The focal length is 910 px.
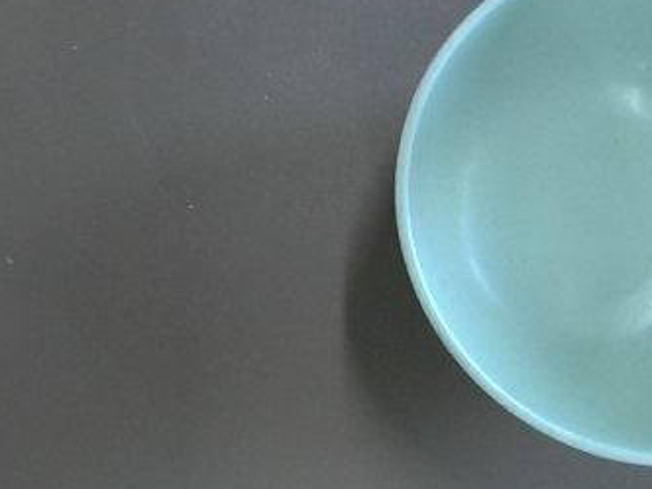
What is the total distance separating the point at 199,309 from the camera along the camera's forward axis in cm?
28.3

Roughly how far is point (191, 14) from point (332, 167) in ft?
0.222

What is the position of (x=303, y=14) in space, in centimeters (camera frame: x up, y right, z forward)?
(7.5, -0.7, 29.4)

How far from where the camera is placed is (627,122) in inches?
11.40

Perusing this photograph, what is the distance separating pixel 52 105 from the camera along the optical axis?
28.3cm

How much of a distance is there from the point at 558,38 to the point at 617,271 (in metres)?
0.075

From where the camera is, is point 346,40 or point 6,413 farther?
point 346,40

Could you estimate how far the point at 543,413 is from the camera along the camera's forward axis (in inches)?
9.34

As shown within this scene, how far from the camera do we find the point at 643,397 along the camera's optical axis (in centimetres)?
26.5

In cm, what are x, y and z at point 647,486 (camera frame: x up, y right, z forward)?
(-7.5, 9.8, 29.3)

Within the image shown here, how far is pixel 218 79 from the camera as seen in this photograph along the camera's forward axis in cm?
28.9

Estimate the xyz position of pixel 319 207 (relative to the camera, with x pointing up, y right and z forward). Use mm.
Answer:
(12, -2, 289)

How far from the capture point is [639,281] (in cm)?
29.0

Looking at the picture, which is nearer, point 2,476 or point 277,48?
point 2,476

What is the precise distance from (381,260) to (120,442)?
0.099 meters

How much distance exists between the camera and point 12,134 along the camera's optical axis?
0.920ft

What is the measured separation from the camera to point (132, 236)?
28.2cm

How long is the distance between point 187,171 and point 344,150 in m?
0.051

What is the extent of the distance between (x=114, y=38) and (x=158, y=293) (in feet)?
0.274

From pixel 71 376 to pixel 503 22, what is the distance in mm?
164
